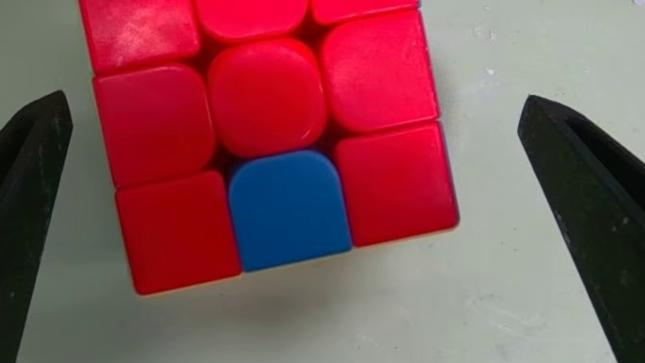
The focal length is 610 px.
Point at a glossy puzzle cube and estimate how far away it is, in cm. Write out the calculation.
Pixel: (264, 84)
Edges: (101, 130), (429, 64)
Size in the image = sqrt((429 - 101)**2 + (130 - 64)**2) = 335 px
True size ~ 5.5 cm
Depth = focal length * true size / size in the image = 610 * 5.5 / 335 = 10.0 cm
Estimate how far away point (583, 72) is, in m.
0.159
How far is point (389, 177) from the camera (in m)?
0.099
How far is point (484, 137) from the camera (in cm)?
15.8
